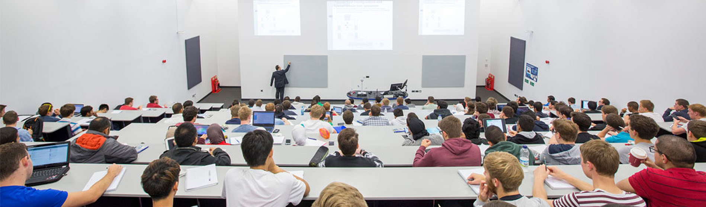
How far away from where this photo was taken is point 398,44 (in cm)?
1225

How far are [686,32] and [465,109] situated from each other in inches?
138

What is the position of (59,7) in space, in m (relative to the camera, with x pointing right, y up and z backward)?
(-4.77, 1.56, -7.12)

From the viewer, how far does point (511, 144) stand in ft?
11.9

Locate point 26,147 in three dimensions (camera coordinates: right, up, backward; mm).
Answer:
(-2161, -293, -2896)

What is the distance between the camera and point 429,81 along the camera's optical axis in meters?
12.6

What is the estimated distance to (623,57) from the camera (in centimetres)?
802

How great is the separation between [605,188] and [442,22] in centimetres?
989

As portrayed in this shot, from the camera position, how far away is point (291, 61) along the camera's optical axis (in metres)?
12.4

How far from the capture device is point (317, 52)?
12336mm

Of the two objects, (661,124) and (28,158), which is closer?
(28,158)

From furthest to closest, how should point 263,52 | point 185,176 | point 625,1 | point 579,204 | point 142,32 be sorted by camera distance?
point 263,52
point 142,32
point 625,1
point 185,176
point 579,204

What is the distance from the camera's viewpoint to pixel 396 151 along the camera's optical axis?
4168mm

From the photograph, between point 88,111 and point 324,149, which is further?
point 88,111

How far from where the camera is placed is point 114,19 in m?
8.54

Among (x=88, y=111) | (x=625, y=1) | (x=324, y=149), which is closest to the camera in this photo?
(x=324, y=149)

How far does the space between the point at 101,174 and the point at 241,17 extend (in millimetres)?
9364

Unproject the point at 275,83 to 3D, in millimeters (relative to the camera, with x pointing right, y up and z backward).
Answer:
(-2157, 561, -12242)

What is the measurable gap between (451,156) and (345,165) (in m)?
0.87

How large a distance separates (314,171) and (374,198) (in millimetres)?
623

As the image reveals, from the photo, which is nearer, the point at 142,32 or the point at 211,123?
the point at 211,123

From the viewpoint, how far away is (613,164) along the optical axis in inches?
103

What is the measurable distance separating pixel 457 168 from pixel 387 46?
9161mm
